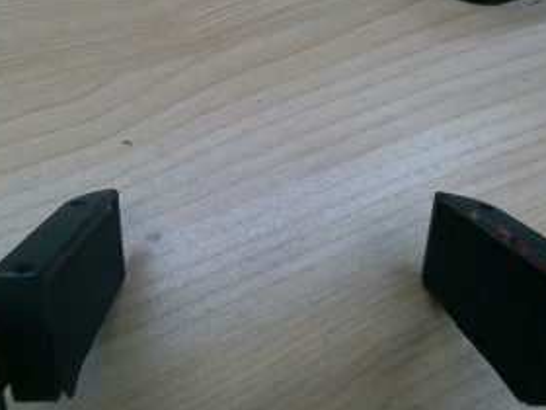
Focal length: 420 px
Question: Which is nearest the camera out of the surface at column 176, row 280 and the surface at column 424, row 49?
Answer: surface at column 176, row 280

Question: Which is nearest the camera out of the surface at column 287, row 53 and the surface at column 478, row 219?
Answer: surface at column 478, row 219

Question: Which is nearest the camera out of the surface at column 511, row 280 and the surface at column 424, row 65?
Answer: surface at column 511, row 280

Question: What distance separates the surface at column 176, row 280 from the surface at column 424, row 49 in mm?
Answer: 113

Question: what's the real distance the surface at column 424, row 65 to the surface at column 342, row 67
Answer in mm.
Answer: 28

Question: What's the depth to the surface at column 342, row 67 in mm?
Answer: 140

